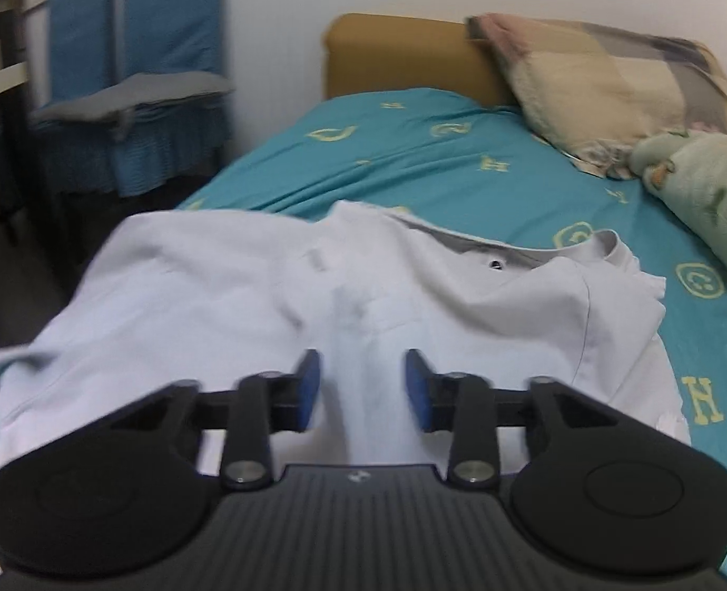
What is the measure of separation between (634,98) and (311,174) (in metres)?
0.64

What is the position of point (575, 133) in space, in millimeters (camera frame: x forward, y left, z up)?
(549, -359, 267)

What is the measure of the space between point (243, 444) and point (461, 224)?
0.32m

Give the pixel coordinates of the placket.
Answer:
(496,264)

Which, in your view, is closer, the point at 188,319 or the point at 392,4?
the point at 188,319

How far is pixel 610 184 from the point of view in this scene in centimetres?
49.9

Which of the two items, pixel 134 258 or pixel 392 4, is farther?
pixel 392 4

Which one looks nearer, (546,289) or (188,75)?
(546,289)

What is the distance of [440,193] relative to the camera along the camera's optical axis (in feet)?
1.32

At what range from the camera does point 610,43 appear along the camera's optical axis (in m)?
0.57

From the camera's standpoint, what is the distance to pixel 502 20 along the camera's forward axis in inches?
24.08

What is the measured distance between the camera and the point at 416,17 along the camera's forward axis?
30.50 inches

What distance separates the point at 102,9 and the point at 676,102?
5.253 ft

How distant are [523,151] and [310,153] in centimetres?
32.2

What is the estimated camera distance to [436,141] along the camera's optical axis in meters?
0.52

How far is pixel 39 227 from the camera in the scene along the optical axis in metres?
0.52

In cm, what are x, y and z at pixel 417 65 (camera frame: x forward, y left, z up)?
(73.3, -11.8, 49.1)

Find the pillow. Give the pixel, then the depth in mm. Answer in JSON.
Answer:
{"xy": [607, 91], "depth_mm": 546}

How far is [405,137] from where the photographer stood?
1.731 ft

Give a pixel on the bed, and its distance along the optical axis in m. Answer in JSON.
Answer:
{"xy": [460, 160], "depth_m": 0.471}
